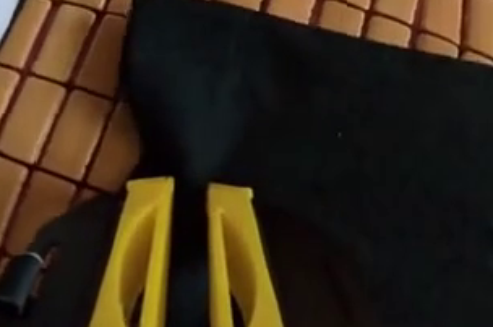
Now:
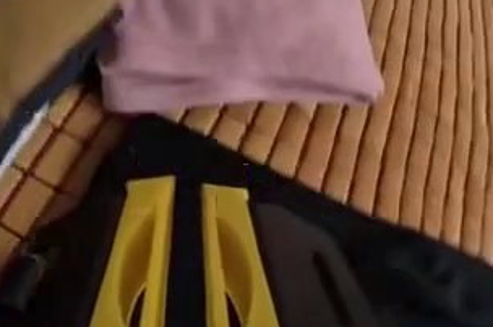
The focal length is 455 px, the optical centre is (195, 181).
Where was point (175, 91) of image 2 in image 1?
out of view
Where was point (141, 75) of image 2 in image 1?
out of view
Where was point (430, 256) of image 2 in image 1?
out of view
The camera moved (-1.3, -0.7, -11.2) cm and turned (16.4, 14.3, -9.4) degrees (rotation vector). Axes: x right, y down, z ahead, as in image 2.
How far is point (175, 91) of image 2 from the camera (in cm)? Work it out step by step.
Same point in image 1: out of view, so can't triangulate
Depth ≈ 32.3 cm
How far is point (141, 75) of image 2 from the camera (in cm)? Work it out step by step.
Same point in image 1: out of view, so can't triangulate
Depth ≈ 31.1 cm
